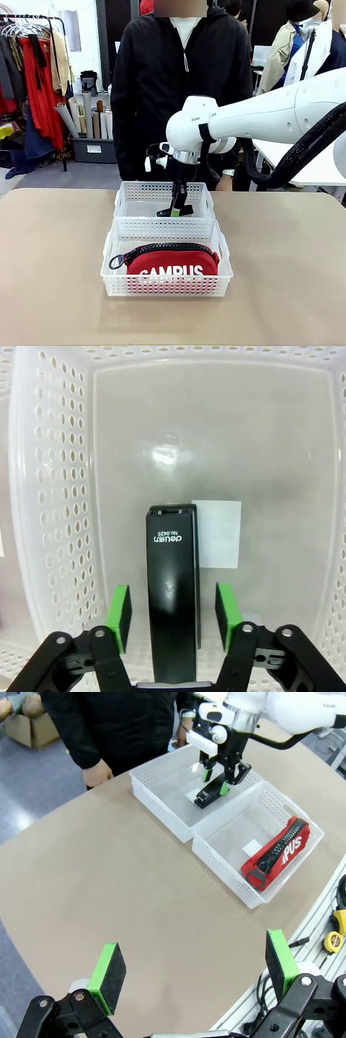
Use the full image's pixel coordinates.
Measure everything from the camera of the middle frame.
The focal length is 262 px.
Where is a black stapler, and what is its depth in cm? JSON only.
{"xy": [171, 591], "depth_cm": 14.9}
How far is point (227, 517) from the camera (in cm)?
18.3
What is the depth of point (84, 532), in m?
0.18
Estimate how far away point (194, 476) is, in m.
0.18
